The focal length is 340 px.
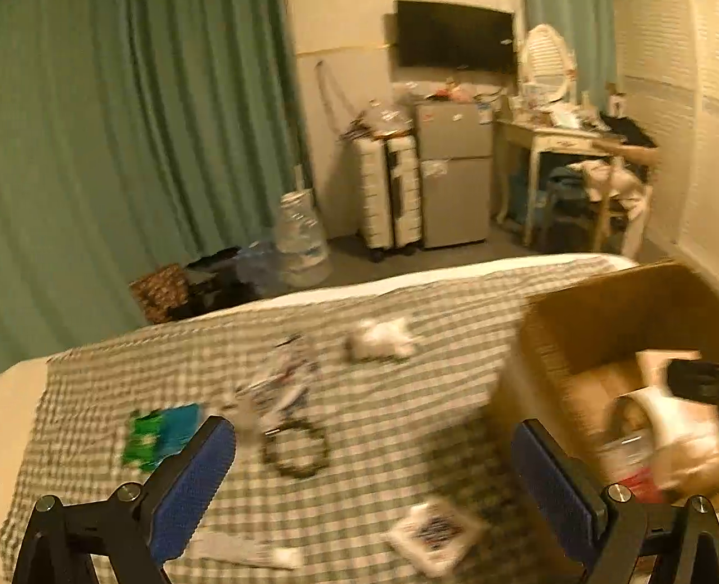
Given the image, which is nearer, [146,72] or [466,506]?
[466,506]

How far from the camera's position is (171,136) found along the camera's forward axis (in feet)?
4.907

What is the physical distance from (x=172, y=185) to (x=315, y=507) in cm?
187.7

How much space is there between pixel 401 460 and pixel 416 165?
4.867 feet

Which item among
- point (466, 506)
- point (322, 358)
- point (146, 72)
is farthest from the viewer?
point (146, 72)

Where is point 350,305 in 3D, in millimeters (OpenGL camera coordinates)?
(-13, -20, -506)

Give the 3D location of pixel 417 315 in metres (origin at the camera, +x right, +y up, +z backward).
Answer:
(0.080, -0.032, -0.467)

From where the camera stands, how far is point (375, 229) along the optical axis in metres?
1.697

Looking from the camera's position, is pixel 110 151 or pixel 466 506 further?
pixel 110 151

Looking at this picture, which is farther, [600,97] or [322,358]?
[600,97]

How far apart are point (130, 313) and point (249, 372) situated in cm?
133.5

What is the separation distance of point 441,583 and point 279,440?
0.733 feet

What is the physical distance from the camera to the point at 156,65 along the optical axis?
1.281 meters

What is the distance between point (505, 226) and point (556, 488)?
2.052 m

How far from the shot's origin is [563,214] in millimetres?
1514

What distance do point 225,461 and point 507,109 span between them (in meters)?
2.072

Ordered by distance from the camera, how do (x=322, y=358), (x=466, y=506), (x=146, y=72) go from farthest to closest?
(x=146, y=72) → (x=322, y=358) → (x=466, y=506)

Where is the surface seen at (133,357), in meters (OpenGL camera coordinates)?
(-0.374, -0.099, -0.464)

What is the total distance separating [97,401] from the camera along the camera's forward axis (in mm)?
402

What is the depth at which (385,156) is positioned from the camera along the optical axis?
1512 mm

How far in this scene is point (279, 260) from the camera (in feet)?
5.318

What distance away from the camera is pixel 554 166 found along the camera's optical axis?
148.6cm

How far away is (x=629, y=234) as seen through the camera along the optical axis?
1223 mm
